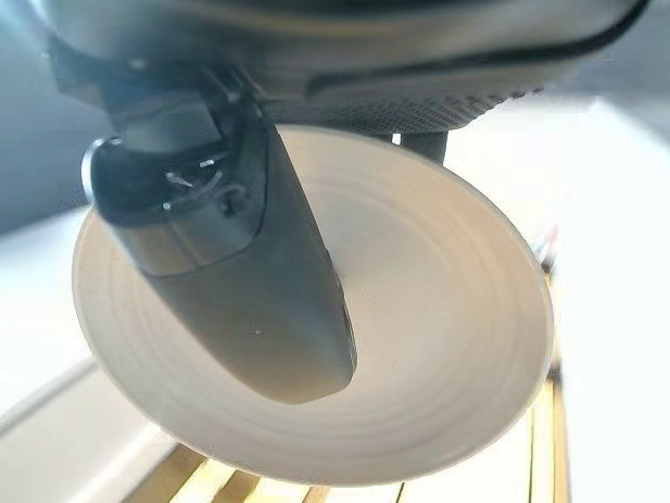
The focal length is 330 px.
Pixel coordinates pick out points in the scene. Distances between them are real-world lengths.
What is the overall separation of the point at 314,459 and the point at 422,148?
15.8cm

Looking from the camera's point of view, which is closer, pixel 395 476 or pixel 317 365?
pixel 317 365

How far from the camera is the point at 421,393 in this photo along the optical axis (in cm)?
15.2

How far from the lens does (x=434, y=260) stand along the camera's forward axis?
0.122 meters

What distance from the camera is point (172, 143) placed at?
0.166 feet

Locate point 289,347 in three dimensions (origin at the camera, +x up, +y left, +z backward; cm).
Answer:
(-2.1, 1.0, -7.3)

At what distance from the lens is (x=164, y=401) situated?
164 millimetres

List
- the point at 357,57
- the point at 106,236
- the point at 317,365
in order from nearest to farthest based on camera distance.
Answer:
the point at 357,57
the point at 317,365
the point at 106,236

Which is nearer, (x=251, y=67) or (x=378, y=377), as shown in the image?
(x=251, y=67)

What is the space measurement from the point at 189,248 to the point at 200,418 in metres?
0.154

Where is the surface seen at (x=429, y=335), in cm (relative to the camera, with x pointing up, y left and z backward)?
(-3.6, -4.1, -14.0)

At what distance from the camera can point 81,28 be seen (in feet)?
0.123

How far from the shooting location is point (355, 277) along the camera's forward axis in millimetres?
137

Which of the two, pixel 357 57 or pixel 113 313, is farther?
pixel 113 313

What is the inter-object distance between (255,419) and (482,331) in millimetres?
125

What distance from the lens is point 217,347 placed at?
2.68 inches

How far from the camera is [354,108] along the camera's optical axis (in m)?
0.074

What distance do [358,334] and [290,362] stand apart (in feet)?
0.261

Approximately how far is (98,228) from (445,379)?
0.501 feet

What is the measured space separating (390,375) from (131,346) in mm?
123

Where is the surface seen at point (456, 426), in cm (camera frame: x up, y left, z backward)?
(-8.0, -5.5, -14.8)

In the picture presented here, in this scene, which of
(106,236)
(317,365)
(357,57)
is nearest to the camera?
(357,57)

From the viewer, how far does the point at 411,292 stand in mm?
133
